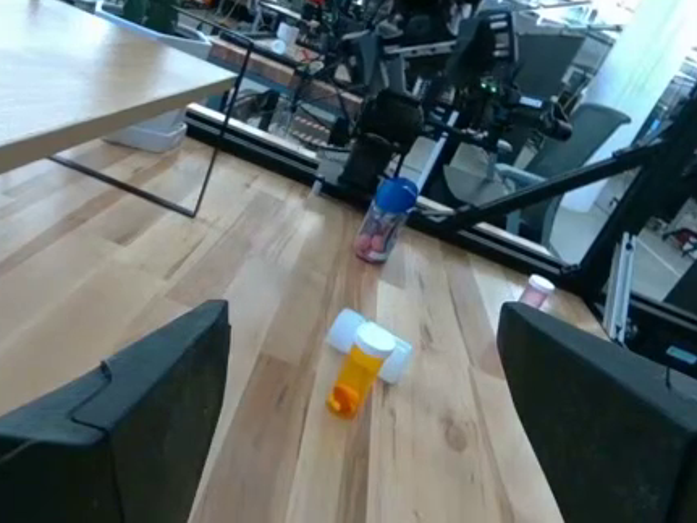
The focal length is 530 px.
<question>How far ahead of your fingertips is the small orange bottle, counting only the way the gripper faces (cm)? Use a full sentence.</question>
<answer>Measured along the approach axis, the fingertips are short of the small orange bottle by 18.8 cm.</answer>
<question>How far up or down in the gripper frame must the TCP shift to be aligned with the small orange bottle (cm)? Use a full sentence.</question>
<answer>In the wrist view, the vertical jog that puts the tool tip in line with the small orange bottle is 12.0 cm down.</answer>
